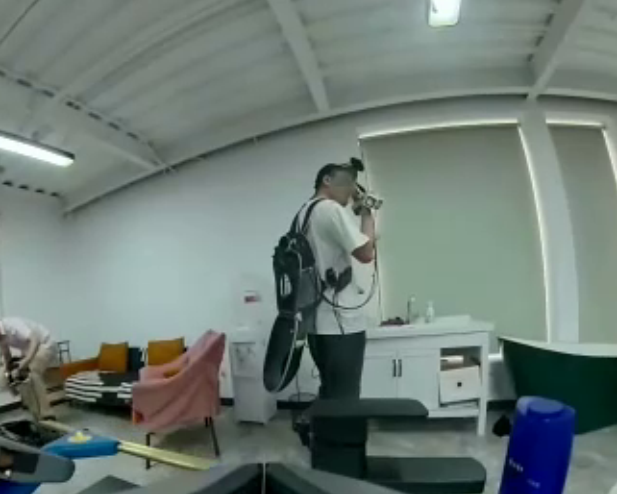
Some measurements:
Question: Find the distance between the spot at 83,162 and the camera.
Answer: 272.0 centimetres

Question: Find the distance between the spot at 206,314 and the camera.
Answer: 270.1 centimetres

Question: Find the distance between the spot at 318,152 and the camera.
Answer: 274.1 centimetres

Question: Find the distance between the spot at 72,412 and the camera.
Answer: 207.3 centimetres

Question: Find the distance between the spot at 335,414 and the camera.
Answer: 20.7 centimetres

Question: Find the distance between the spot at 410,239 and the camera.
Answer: 249.6 centimetres

